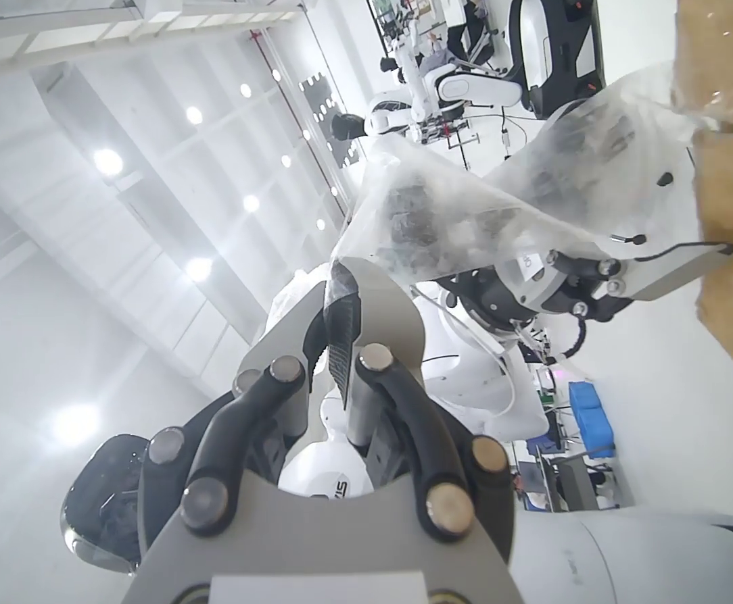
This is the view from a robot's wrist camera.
<question>What is the distance between the camera and the spot at pixel (95, 250)? (Unit: m) Reply in plain English.</question>
<answer>From where the picture was taken, the spot at pixel (95, 250) is about 3.4 meters away.</answer>
<question>depth check: the spot at pixel (86, 306) vs the spot at pixel (589, 305), which is farther
Reply in plain English.</question>
<answer>As for the spot at pixel (86, 306) and the spot at pixel (589, 305), the farther away is the spot at pixel (86, 306).</answer>
<question>Is the spot at pixel (34, 173) less than 1 meter away from where the picture was taken?</question>
<answer>No.</answer>
<question>From the viewpoint of this shot, is the spot at pixel (78, 44) under 2 meters away?</question>
<answer>No.</answer>
